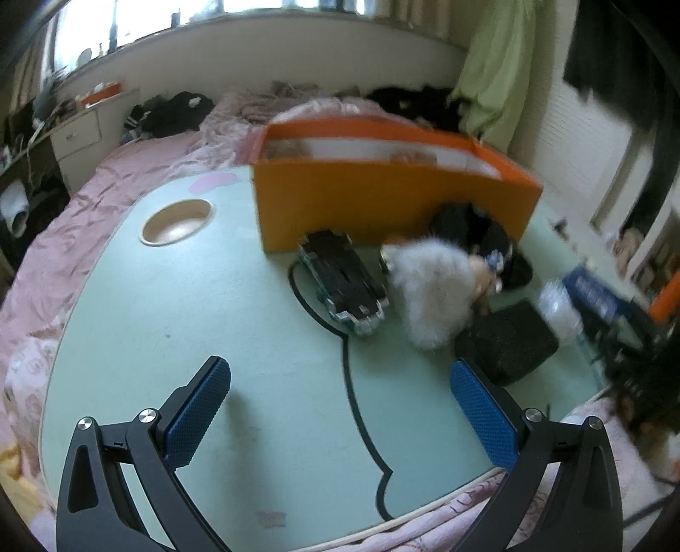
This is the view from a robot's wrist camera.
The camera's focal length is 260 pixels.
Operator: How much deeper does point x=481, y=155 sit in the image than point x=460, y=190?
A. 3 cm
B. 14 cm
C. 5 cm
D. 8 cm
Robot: D.
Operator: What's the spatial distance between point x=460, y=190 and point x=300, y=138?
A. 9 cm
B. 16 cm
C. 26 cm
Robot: B.
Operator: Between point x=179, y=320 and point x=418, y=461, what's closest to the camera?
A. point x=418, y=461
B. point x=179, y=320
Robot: A.
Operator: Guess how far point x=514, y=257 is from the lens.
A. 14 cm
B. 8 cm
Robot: A.
